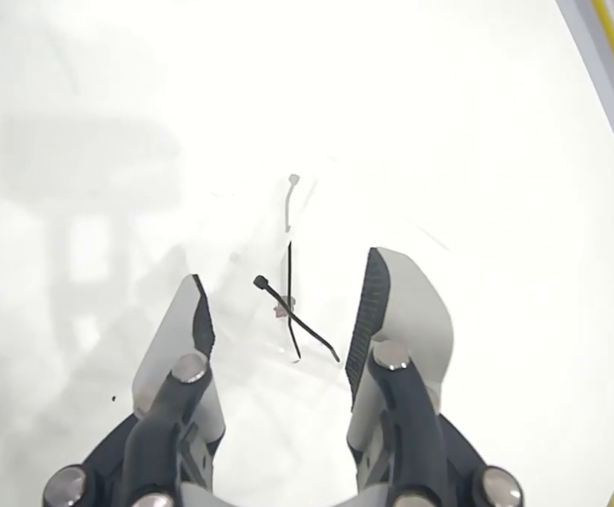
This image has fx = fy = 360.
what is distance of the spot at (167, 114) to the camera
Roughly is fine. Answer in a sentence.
Looking through the camera, the spot at (167, 114) is about 7 inches away.
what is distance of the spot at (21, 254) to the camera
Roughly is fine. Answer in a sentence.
Looking through the camera, the spot at (21, 254) is about 6 inches away.
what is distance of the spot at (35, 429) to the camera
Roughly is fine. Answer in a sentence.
Looking through the camera, the spot at (35, 429) is about 6 inches away.
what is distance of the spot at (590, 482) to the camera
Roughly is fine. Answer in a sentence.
Looking through the camera, the spot at (590, 482) is about 17 inches away.
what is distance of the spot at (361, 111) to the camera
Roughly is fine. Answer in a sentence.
Looking through the camera, the spot at (361, 111) is about 9 inches away.
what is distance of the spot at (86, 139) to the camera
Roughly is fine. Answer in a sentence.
Looking through the camera, the spot at (86, 139) is about 6 inches away.
